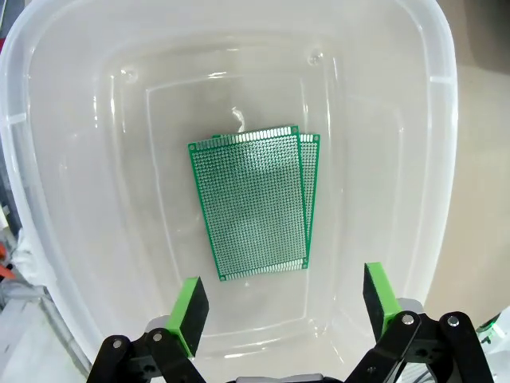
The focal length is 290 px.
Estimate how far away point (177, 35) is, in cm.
17.2
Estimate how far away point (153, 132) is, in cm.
19.4
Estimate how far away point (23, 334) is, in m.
0.889
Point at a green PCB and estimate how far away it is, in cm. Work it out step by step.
Pixel: (249, 173)
Edges: (202, 211), (303, 196)
Span in the image = sqrt((303 - 202)^2 + (211 - 196)^2) = 102 px
Actual span: about 8.1 cm
Depth = focal length * actual span / span in the image = 290 * 8.1 / 102 = 23.0 cm
